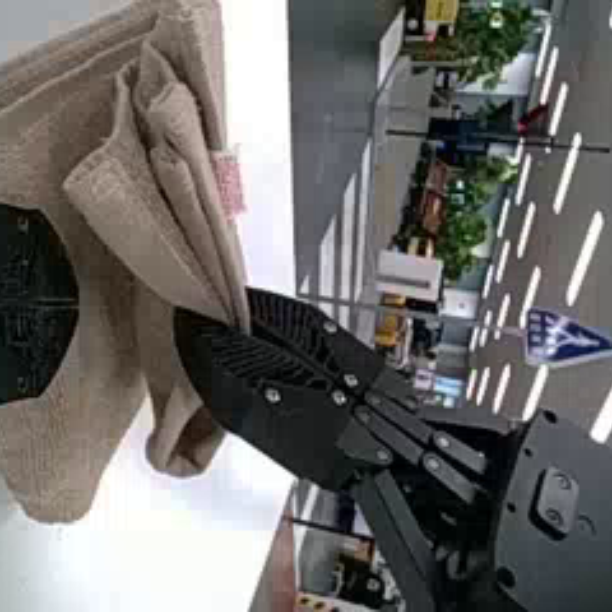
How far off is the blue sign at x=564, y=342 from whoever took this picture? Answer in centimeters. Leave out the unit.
312.5
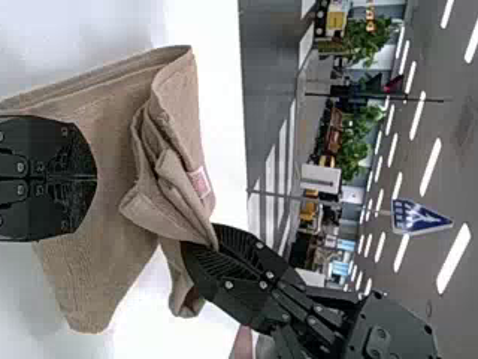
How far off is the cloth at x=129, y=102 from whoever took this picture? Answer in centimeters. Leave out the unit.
22.4
